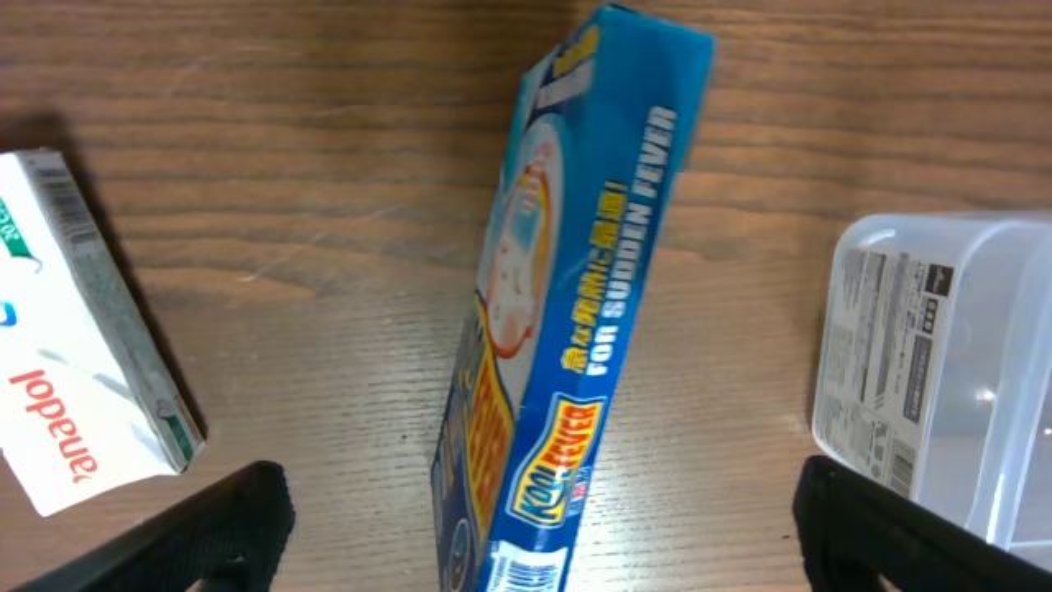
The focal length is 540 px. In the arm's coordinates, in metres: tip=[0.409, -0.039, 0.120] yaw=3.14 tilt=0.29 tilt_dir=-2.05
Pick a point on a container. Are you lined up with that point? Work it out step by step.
Container: pixel (932, 410)
Spot straight below the gripper: (507, 416)
Error right in the image: about 0.150 m
Error up in the image: about -0.021 m
Image right, in the arm's axes = (cos(yaw), sin(yaw)) = (cos(3.14), sin(3.14)) = (-1.000, 0.002)
Image up, in the arm's axes = (-sin(yaw), cos(yaw)) = (-0.002, -1.000)
Move = error right * image right + error up * image up = 0.150 * (-1.000, 0.002) + (-0.021) * (-0.002, -1.000) = (-0.150, 0.021) m
Target = tip + move = (0.409, -0.039) + (-0.150, 0.021) = (0.259, -0.018) m
Distance to move = sqrt((-0.150)^2 + 0.021^2) = 0.151 m
Lined up (within 0.02 m)? 0.151 >= 0.02, so no
